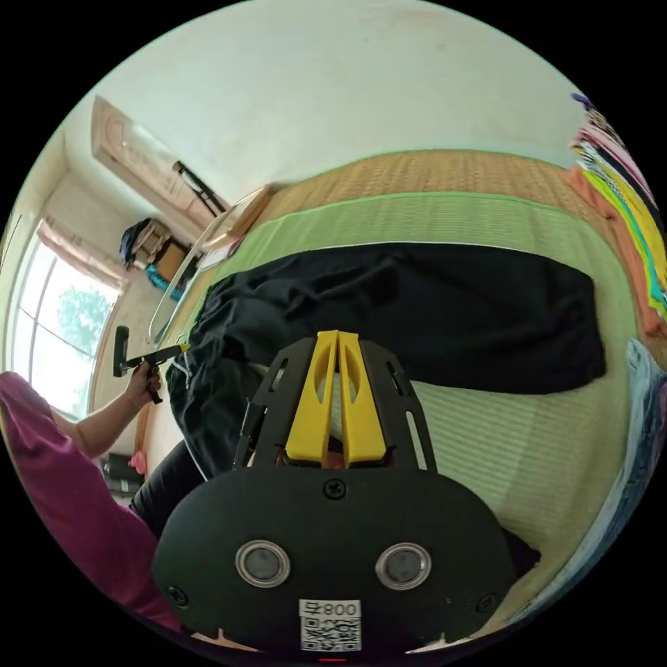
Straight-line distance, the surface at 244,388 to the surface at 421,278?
0.338 m.
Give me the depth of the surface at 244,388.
0.321 m.
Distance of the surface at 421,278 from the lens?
0.247 m.
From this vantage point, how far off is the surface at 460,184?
0.280 m.
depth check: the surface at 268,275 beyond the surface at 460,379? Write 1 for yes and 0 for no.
1
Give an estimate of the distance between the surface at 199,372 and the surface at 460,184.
0.735 m.
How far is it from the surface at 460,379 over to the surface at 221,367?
0.420 m.
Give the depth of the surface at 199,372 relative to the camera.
0.415 m.
